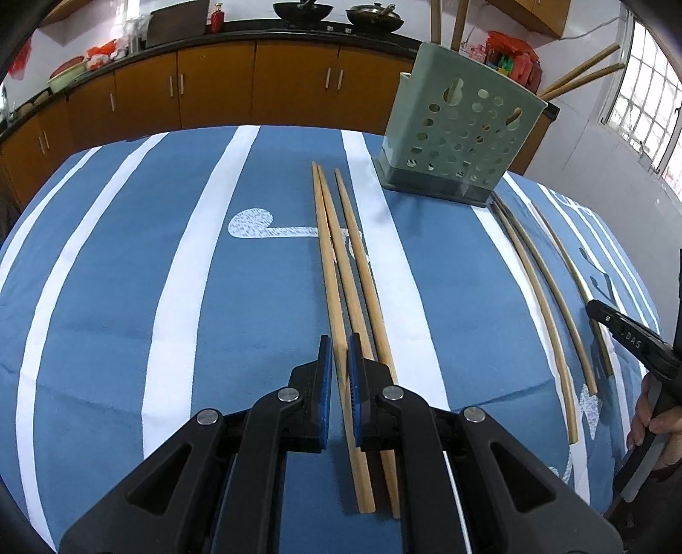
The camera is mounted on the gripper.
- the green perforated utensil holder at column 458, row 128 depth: 18.6cm
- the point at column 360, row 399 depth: 7.3cm
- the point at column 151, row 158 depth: 22.1cm
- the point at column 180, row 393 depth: 10.4cm
